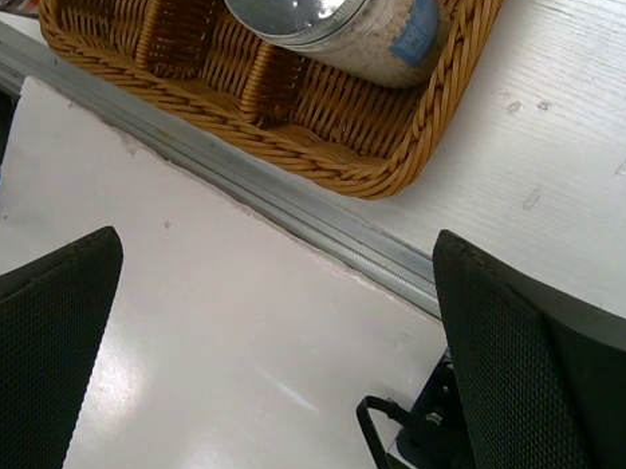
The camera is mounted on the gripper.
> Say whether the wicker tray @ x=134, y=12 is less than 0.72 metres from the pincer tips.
yep
